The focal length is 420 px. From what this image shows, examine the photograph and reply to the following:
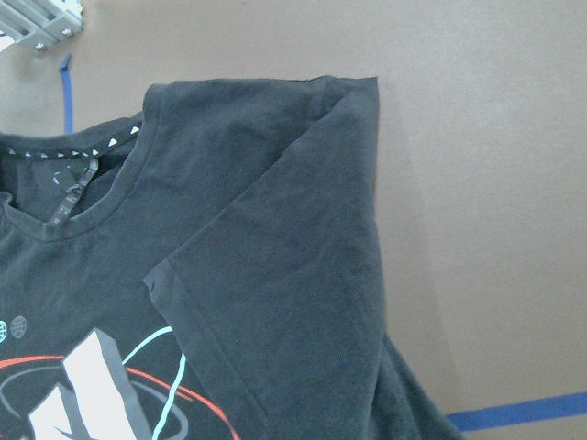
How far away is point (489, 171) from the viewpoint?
0.25 meters

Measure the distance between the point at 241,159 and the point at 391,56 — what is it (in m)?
0.12

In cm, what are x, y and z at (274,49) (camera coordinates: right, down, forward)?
(-1.5, -12.7, 32.0)

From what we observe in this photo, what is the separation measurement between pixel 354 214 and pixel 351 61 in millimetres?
115

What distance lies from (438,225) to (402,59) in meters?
0.12

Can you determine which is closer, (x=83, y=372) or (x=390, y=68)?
(x=390, y=68)

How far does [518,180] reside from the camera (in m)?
0.24

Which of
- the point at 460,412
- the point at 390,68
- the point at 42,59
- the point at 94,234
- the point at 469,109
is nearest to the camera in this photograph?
the point at 460,412

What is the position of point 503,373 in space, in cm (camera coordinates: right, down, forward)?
(10.9, 8.1, 22.2)

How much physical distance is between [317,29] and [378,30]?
0.04 metres

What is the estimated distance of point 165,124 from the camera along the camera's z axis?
1.042 ft

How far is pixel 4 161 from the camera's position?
393 mm

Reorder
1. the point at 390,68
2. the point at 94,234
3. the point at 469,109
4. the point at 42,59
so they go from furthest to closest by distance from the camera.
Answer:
1. the point at 42,59
2. the point at 94,234
3. the point at 390,68
4. the point at 469,109

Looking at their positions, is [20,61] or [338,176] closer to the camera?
[338,176]

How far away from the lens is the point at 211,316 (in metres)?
0.28

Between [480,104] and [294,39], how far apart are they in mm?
142

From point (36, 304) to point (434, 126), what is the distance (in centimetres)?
33.1

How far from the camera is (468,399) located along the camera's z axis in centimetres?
22.4

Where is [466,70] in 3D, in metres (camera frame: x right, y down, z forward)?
(0.107, -0.093, 0.265)

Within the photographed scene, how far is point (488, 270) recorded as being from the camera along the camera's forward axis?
0.23m

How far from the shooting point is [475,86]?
0.855 ft

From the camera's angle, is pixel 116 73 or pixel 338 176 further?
pixel 116 73

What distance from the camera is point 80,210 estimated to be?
0.34 m
